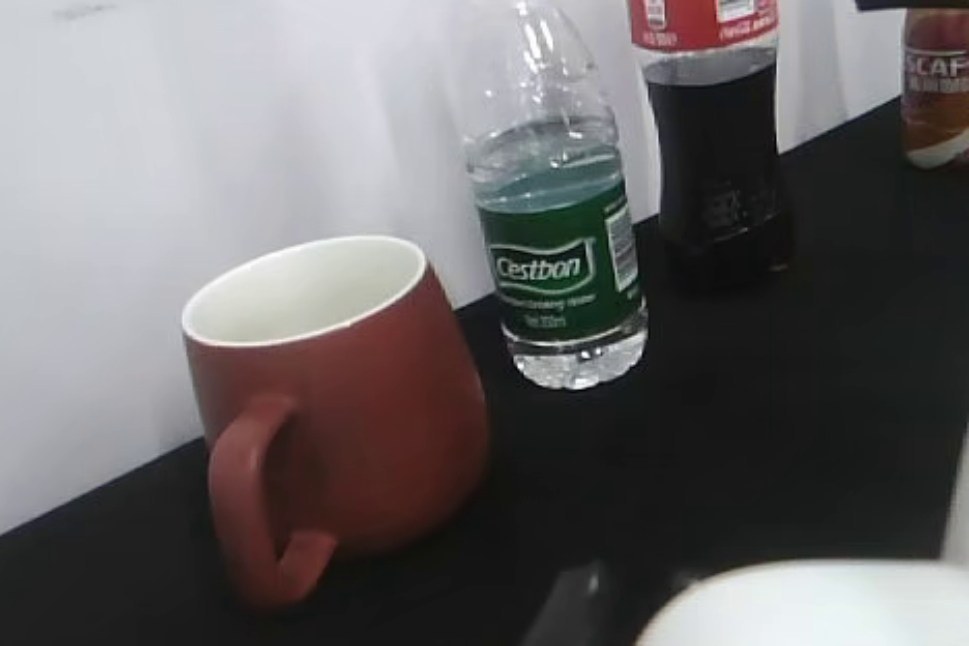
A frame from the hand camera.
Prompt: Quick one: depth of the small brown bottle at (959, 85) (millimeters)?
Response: 472 millimeters.

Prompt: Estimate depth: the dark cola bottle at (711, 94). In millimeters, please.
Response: I'd say 385 millimeters.

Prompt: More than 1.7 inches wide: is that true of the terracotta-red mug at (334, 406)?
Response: Yes

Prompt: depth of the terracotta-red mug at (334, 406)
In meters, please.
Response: I'd estimate 0.28 meters.

